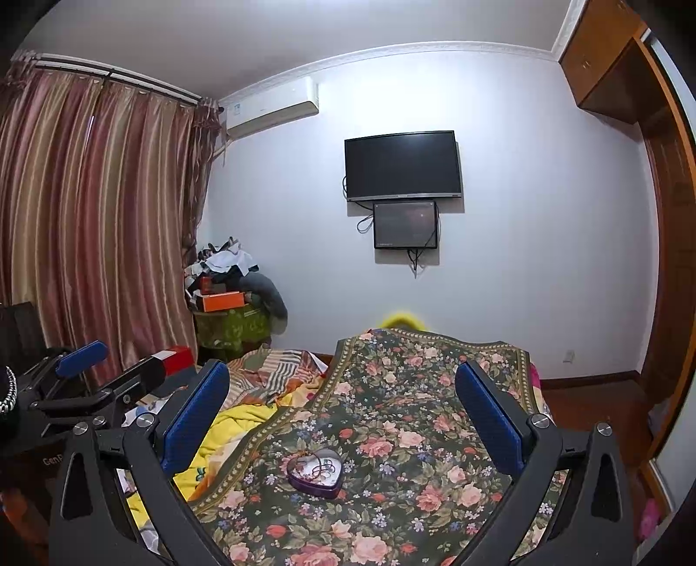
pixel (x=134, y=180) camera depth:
1.433 meters
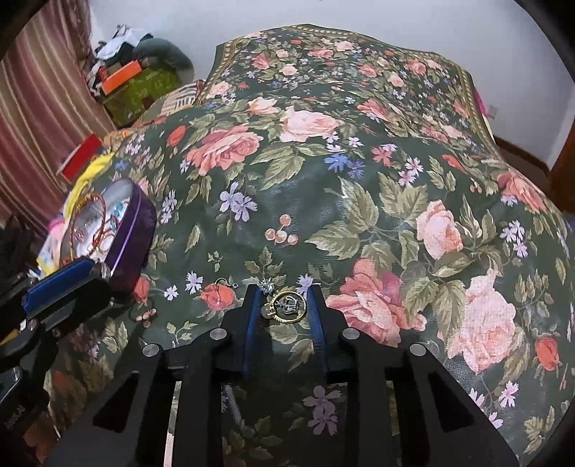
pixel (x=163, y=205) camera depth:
0.174 meters
